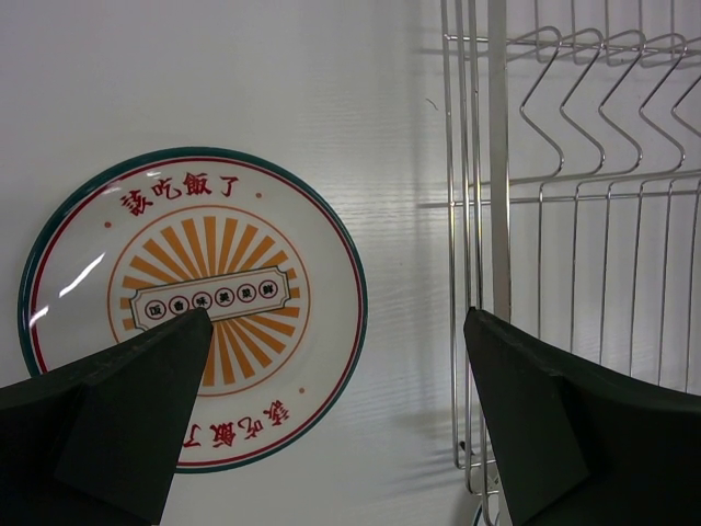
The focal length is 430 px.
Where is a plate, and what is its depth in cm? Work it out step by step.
Position in the image: (176, 230)
Endpoints: (60, 207), (341, 392)
Apparent size = sqrt((341 - 60)^2 + (392 - 207)^2) = 336 px
Actual size: about 19.8 cm
Depth = focal length * actual size / apparent size = 430 * 19.8 / 336 = 25.3 cm
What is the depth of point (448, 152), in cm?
31.1
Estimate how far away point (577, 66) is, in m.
0.332
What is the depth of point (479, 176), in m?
0.317
